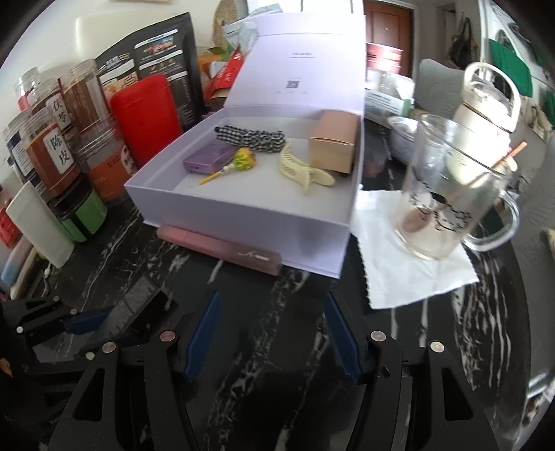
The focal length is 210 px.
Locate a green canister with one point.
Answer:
(83, 214)

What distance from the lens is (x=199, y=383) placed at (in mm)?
118

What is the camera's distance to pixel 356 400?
0.334 ft

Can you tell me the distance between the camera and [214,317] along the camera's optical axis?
0.331 ft

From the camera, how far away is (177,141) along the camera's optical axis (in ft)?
0.78

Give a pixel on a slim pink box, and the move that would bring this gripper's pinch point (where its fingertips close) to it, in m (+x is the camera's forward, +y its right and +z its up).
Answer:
[222, 247], offset (0.049, -0.044, 0.027)

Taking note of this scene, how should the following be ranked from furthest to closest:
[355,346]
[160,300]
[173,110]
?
[173,110] → [160,300] → [355,346]

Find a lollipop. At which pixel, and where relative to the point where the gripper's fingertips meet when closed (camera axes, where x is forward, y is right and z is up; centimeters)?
[243,157], offset (11.7, -3.7, 13.2)

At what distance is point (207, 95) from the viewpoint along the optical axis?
347 millimetres

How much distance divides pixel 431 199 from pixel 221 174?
0.23 meters

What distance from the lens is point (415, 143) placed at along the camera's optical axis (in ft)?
0.39

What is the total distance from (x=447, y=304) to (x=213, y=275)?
0.21 meters

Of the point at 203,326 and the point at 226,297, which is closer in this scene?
the point at 203,326

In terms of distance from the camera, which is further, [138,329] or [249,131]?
[249,131]

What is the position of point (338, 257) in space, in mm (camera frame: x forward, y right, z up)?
(146, 46, -15)

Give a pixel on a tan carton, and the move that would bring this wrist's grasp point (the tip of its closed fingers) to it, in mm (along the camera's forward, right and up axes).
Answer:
(333, 142), offset (58, 58, 128)

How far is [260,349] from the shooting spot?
13.4 centimetres

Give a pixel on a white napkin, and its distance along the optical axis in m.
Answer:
[409,271], 0.155 m

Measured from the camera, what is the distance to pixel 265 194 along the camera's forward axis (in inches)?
9.02

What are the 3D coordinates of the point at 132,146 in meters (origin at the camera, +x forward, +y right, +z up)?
(0.259, -0.219, 0.141)

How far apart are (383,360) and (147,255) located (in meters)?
0.22

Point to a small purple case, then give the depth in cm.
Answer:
(206, 159), 25.4 cm

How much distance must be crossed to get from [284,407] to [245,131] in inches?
12.12
